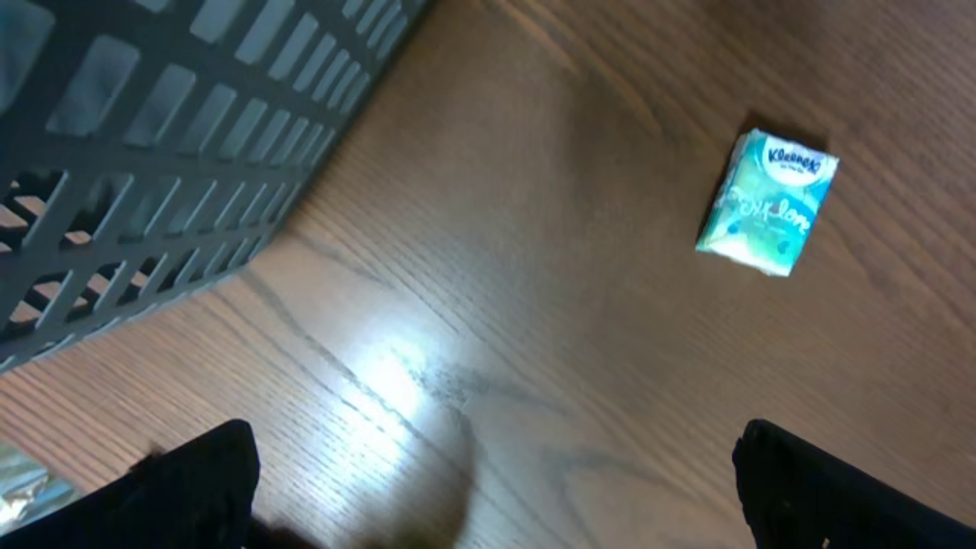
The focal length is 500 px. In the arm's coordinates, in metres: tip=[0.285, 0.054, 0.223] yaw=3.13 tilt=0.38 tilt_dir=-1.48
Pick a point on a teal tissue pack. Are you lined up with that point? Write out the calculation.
Teal tissue pack: pixel (781, 173)
Where the gripper would land: (504, 298)
Offset right in the image ≈ 0.157 m
Offset up in the image ≈ 0.080 m
Image right, in the arm's axes = (cos(yaw), sin(yaw)) = (cos(3.13), sin(3.13)) = (-1.000, 0.012)
Image up, in the arm's axes = (-sin(yaw), cos(yaw)) = (-0.012, -1.000)
Move = offset right × image right + offset up × image up = 0.157 × (-1.000, 0.012) + 0.080 × (-0.012, -1.000) = (-0.158, -0.078) m
Target = tip + move = (0.285, 0.054) + (-0.158, -0.078) = (0.127, -0.024) m
Length of the move = √((-0.158)² + (-0.078)²) = 0.176 m
Lined up (within 0.02 m)? 0.176 ≥ 0.02, so no
